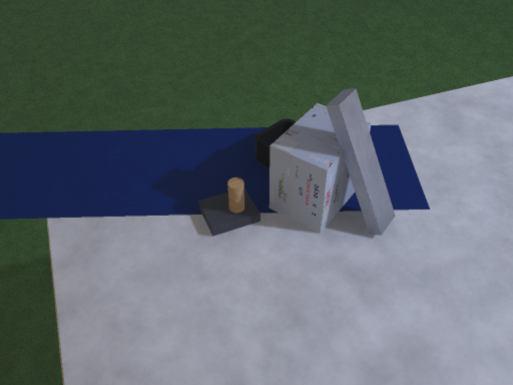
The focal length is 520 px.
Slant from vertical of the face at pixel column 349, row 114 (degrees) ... 26 degrees
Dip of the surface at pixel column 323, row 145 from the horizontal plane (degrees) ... 0 degrees
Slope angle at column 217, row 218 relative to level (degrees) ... 0 degrees
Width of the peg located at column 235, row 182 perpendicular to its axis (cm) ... 2.2 cm
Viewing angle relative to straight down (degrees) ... 47 degrees
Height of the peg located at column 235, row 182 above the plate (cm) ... 4.7 cm
